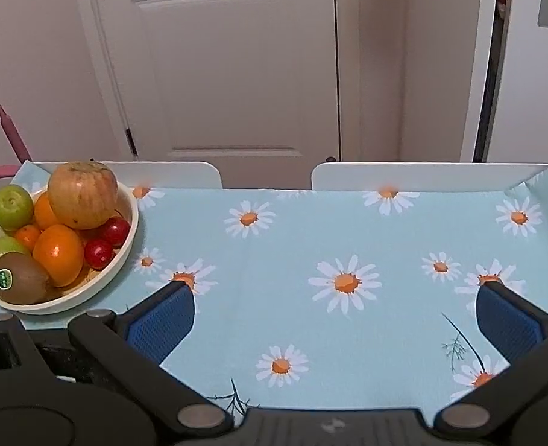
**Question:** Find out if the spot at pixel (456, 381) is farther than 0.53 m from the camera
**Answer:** No

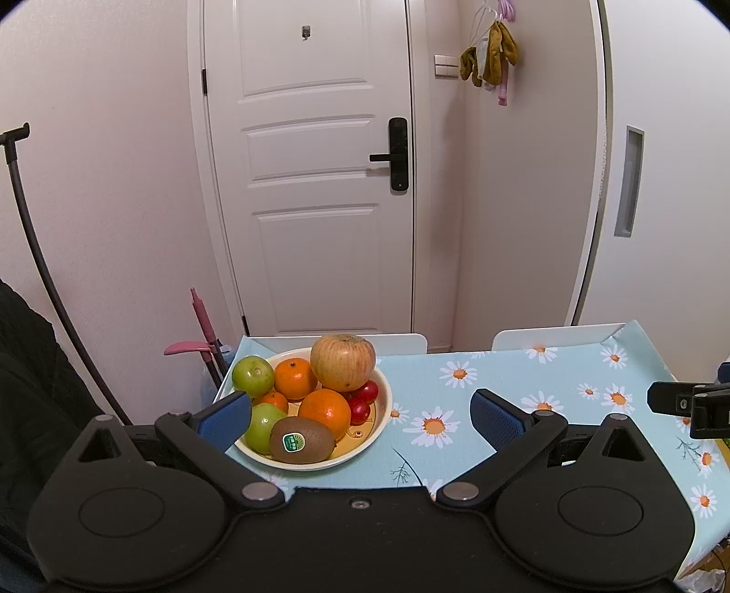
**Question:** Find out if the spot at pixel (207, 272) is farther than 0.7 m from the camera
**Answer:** Yes

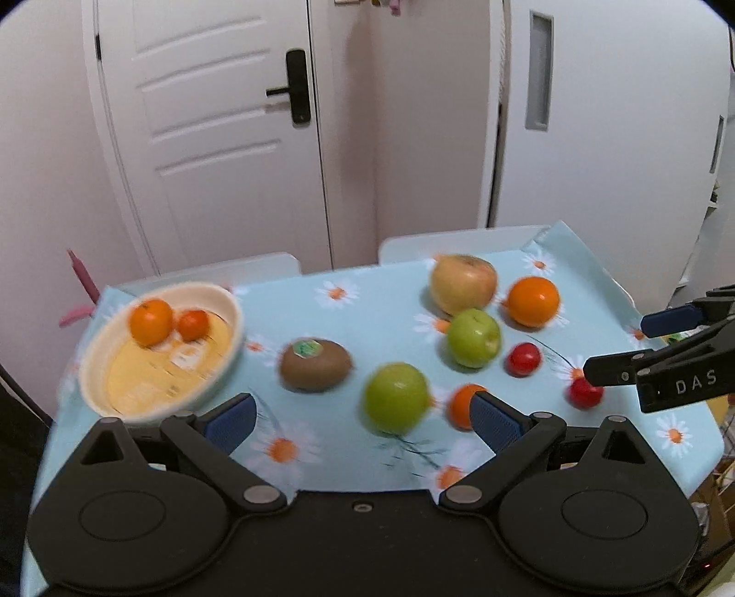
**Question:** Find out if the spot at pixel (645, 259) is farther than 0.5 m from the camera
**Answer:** Yes

